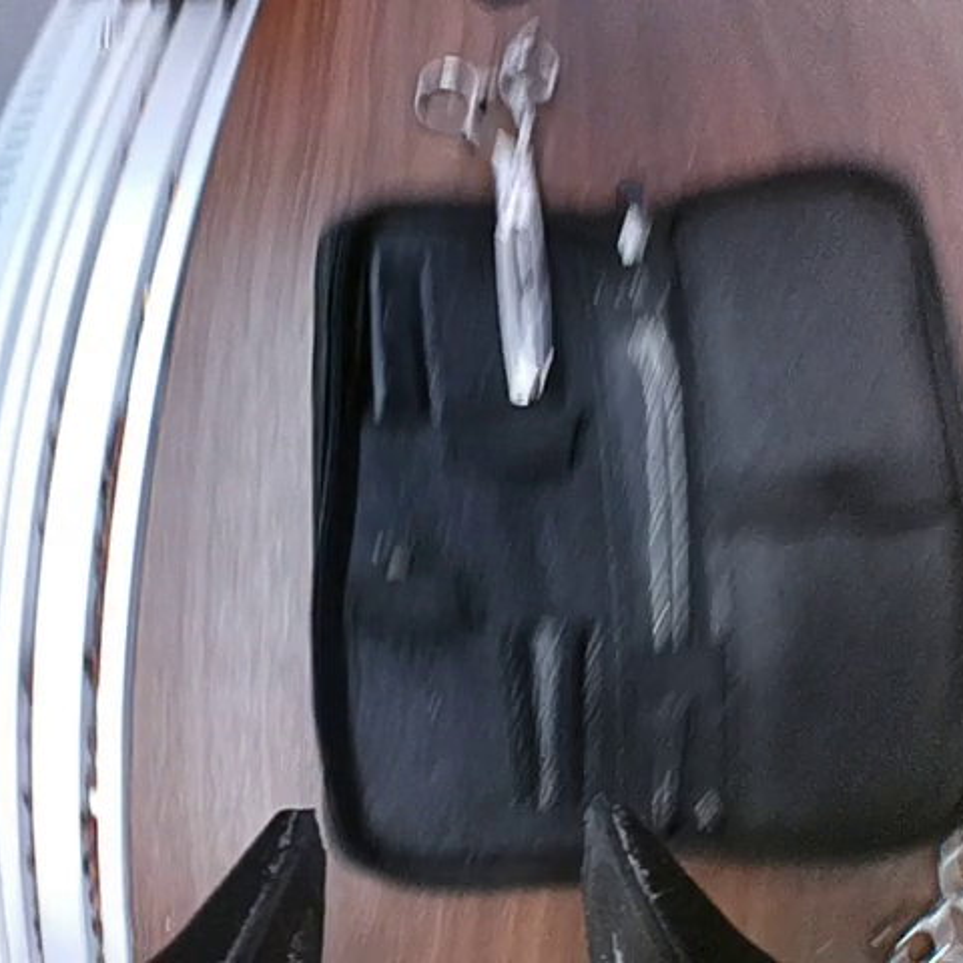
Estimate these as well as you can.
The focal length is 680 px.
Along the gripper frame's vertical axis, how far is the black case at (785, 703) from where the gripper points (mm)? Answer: Down 48 mm.
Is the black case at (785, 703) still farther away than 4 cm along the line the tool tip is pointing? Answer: Yes.
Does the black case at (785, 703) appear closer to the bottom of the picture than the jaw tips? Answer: No.
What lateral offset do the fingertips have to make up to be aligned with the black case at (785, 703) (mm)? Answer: Right 102 mm.
